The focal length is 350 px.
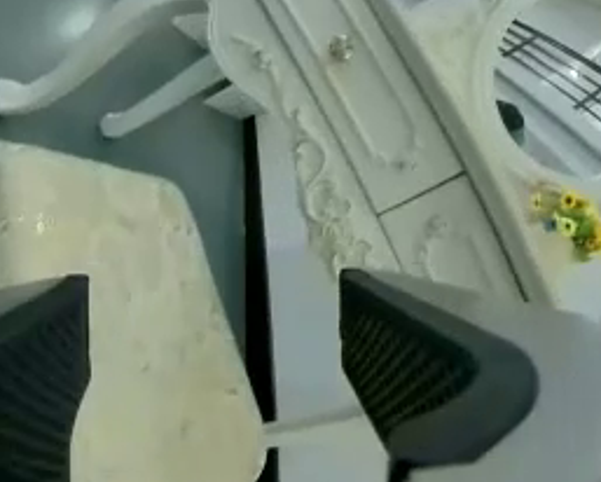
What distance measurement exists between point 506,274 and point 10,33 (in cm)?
116.3

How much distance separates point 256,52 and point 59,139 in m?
0.642

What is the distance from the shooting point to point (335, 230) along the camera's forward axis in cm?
45.9

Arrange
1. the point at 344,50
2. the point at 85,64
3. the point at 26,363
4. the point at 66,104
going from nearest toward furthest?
the point at 26,363, the point at 344,50, the point at 85,64, the point at 66,104

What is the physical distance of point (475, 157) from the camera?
0.411m

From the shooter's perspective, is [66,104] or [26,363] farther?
[66,104]

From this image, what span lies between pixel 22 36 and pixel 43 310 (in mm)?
1055

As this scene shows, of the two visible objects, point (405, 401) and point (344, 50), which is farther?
point (344, 50)

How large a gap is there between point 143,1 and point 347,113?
14.90 inches

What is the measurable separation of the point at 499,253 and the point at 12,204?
1.660ft

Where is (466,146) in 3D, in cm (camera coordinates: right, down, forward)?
(20.3, -10.2, 41.2)

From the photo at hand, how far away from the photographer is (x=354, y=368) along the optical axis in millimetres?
100

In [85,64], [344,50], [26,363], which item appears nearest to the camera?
[26,363]

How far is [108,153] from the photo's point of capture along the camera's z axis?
91.1 cm

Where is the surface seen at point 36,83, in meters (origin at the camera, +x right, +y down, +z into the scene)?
(-0.509, -0.273, 0.510)

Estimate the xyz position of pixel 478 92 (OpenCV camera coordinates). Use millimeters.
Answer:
(407, -297, 719)

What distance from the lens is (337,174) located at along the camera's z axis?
1.485ft

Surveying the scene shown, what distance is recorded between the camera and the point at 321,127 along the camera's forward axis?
0.443 meters

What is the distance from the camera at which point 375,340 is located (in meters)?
0.087

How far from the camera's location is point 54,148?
721mm

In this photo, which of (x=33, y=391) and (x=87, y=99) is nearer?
(x=33, y=391)

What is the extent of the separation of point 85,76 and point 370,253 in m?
0.571

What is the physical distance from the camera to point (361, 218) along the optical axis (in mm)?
458
